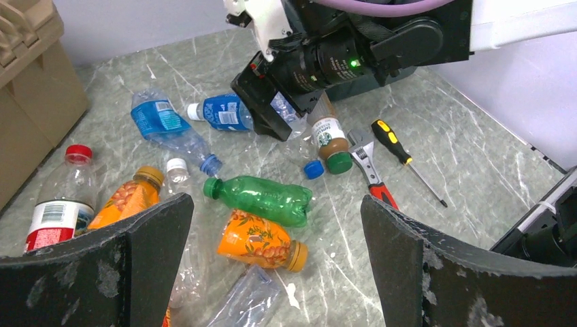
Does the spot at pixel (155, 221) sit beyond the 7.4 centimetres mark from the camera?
yes
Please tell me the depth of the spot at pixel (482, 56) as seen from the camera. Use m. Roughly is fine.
That's 0.68 metres.
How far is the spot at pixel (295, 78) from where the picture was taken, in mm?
The camera is 339 millimetres from the spot at pixel (295, 78).
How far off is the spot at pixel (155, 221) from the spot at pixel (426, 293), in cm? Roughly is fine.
It's about 9 centimetres.
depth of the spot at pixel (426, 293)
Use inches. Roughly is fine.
It's 3 inches away.
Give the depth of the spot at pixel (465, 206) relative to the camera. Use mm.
The spot at pixel (465, 206) sits about 512 millimetres away.
